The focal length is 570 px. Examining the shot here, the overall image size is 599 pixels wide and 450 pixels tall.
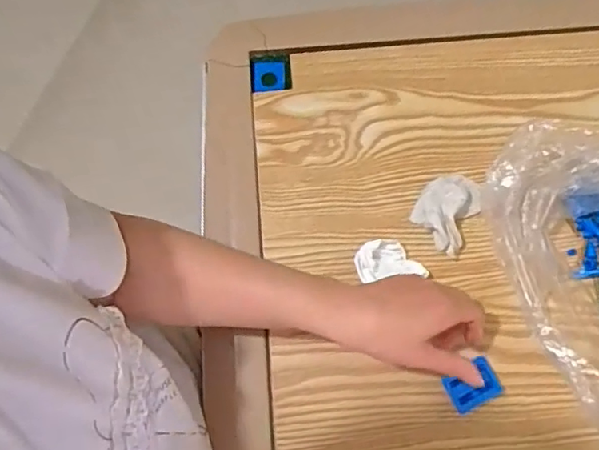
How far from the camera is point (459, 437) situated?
488mm

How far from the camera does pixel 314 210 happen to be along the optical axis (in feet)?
1.79

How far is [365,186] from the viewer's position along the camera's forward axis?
0.55 m

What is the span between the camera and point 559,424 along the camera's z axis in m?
0.49

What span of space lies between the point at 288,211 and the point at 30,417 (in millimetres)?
302

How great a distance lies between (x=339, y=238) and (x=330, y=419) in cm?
16.3

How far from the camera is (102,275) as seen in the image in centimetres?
42.5

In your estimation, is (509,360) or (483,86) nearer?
(509,360)

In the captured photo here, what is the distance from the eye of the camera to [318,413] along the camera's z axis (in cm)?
49.5

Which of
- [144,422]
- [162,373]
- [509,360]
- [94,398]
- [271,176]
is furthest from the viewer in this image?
[271,176]

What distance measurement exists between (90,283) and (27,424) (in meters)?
0.12

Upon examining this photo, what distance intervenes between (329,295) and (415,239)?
0.13 m

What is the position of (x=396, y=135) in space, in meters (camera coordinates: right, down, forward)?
(0.097, -0.089, 0.567)

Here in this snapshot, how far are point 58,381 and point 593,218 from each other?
47.1 centimetres

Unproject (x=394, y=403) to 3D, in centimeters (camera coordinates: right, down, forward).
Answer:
(8.3, 15.6, 49.6)

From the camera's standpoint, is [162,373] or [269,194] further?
[269,194]

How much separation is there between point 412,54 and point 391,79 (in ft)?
0.12

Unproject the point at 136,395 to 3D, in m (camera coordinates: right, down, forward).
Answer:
(-0.110, 0.116, 0.384)

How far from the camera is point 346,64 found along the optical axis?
1.944 feet

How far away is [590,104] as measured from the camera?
0.58 meters

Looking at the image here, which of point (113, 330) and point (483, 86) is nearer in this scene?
point (113, 330)

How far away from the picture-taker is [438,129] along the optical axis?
22.43 inches

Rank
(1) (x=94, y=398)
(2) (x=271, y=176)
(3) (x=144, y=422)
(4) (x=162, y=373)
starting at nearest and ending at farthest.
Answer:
(1) (x=94, y=398)
(3) (x=144, y=422)
(4) (x=162, y=373)
(2) (x=271, y=176)
